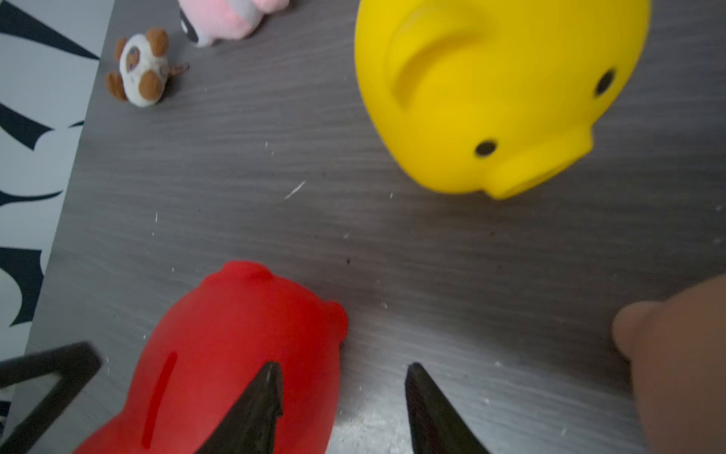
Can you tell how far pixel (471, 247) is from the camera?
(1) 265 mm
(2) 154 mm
2
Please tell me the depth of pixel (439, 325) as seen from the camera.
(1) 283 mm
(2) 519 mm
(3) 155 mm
3
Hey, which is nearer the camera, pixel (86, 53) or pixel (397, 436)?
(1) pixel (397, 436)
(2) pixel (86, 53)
1
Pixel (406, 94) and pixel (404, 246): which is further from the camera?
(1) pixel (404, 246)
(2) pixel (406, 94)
1
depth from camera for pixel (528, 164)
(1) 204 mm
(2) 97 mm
2
